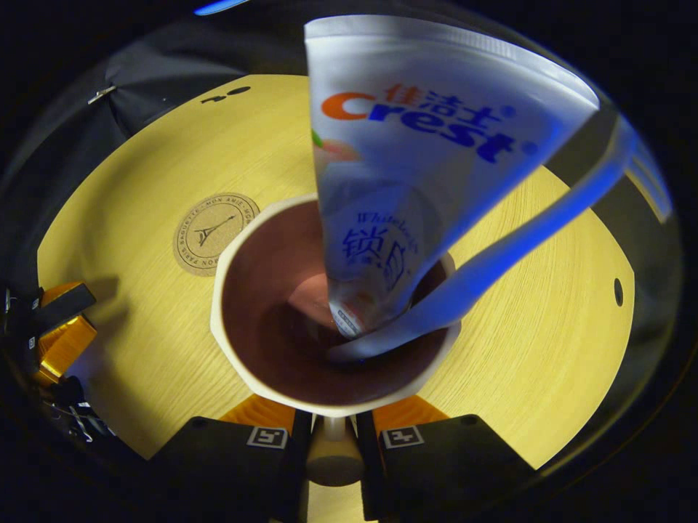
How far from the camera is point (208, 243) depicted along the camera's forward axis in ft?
0.601

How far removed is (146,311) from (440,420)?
0.244 m

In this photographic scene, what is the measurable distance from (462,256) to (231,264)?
0.176 meters

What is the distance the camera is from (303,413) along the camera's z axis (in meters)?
0.079

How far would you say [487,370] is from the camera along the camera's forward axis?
0.147 meters

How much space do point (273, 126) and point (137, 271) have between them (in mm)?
266

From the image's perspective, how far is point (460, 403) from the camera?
5.37 inches

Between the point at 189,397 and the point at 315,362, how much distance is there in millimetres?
128

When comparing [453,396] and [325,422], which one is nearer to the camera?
[325,422]

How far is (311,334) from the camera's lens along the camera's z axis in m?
0.144

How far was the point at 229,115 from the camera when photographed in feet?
0.909

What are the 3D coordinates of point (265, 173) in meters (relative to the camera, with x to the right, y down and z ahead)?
(-0.085, -0.106, 0.217)

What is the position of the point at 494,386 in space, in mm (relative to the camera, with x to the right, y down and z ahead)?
(125, 116, 141)

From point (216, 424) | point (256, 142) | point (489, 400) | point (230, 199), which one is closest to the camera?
point (216, 424)

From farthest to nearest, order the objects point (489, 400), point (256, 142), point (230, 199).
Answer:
point (256, 142), point (230, 199), point (489, 400)

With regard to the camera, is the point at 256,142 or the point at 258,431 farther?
the point at 256,142

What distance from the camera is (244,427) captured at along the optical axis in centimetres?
5.9

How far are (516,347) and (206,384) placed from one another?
0.868ft

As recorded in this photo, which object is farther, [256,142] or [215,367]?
[256,142]

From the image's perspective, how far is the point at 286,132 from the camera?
24.7cm

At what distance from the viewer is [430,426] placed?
2.42 inches

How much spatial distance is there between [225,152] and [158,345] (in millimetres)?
258

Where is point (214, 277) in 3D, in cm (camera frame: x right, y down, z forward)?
(-11.3, 1.4, 17.2)
